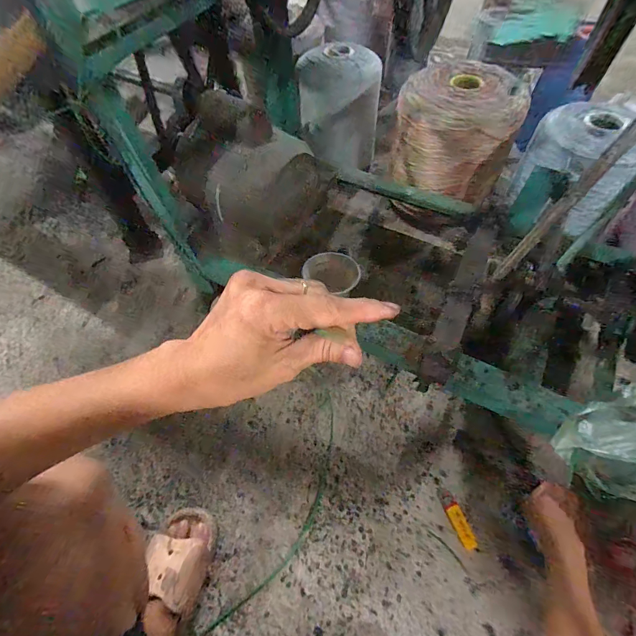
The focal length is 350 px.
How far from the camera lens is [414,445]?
64.1 cm

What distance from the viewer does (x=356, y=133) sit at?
0.910m

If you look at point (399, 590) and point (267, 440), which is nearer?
point (399, 590)

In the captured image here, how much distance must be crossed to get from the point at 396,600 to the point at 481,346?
434mm

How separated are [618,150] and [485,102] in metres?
0.255

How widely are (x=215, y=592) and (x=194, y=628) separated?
0.158 feet

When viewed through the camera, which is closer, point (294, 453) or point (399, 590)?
point (399, 590)

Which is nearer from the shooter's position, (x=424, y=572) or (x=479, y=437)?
(x=424, y=572)

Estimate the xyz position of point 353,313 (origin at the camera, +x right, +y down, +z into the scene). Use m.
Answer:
(0.020, -0.002, 0.192)

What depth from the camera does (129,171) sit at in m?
0.523

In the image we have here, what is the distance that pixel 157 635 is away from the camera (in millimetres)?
470

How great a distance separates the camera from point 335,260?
2.561 feet

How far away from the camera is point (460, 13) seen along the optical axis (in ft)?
3.462

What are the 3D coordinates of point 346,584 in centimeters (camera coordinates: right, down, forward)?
(4.4, 41.4, 54.1)

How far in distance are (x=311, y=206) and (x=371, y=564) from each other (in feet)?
2.606

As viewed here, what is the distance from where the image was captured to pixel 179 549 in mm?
528

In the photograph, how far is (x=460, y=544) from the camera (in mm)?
558

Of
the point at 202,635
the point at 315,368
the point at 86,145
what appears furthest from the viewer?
the point at 315,368

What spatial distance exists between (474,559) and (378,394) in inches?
11.73

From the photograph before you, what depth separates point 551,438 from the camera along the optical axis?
1.626 feet

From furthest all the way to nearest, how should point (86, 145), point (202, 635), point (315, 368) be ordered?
point (315, 368)
point (202, 635)
point (86, 145)

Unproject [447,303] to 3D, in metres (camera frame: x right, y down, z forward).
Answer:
(0.265, -0.029, 0.715)

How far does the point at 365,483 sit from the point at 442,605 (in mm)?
196
